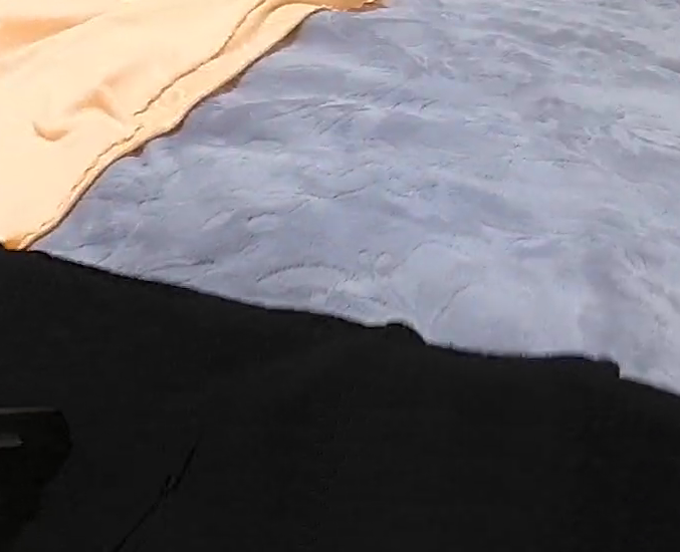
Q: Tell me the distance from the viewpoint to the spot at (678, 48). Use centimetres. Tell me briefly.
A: Estimated at 49 centimeters.
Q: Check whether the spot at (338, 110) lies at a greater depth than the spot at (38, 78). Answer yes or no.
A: No.
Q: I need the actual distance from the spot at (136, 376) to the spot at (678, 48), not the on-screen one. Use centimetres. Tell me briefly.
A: My estimate is 55 centimeters.
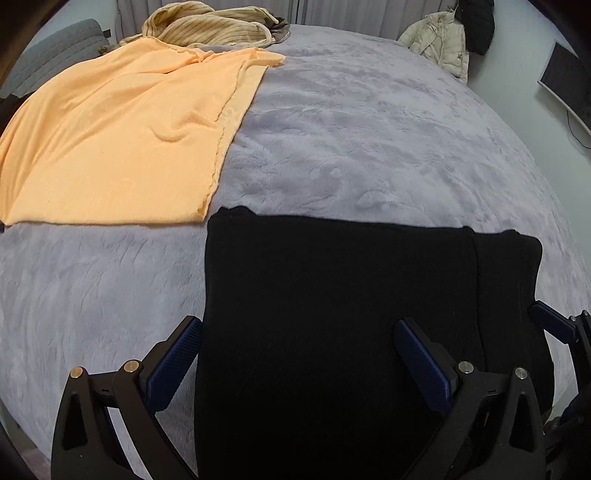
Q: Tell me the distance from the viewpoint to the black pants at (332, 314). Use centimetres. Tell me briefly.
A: Estimated at 11 centimeters.
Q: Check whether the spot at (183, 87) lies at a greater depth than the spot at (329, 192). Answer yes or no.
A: Yes.
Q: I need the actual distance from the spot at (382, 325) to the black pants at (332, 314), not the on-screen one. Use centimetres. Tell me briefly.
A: My estimate is 3 centimeters.
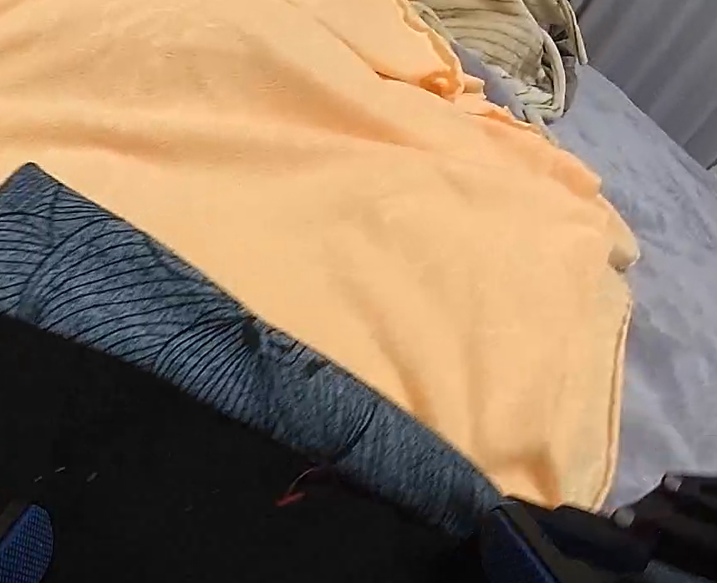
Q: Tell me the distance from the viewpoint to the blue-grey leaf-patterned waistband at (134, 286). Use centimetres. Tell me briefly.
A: Estimated at 16 centimeters.
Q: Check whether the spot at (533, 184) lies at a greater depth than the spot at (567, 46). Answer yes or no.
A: No.
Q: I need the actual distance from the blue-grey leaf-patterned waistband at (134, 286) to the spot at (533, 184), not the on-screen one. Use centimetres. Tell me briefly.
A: My estimate is 29 centimeters.
